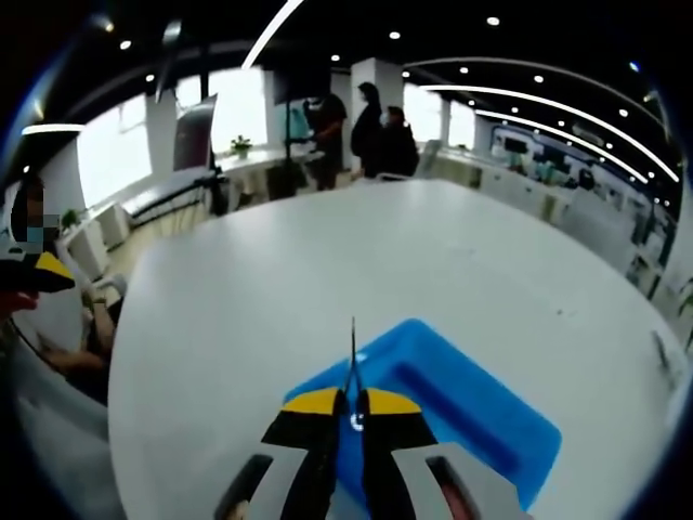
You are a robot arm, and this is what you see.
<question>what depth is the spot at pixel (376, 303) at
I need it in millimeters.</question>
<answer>roughly 277 mm</answer>
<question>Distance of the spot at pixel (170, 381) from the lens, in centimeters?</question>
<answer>roughly 16.6 cm</answer>
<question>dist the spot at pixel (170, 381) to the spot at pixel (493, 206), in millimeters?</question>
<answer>roughly 938 mm</answer>
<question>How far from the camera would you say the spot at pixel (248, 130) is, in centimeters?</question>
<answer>roughly 307.1 cm</answer>
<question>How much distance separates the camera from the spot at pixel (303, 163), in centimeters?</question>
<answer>roughly 195.1 cm</answer>
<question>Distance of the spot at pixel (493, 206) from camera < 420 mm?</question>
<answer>no</answer>
